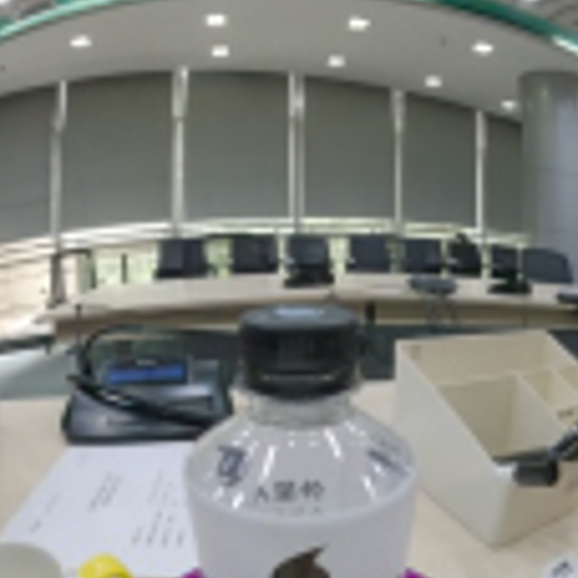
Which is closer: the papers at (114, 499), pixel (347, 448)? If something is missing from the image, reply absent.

Pixel (347, 448)

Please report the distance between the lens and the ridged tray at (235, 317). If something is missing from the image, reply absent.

absent

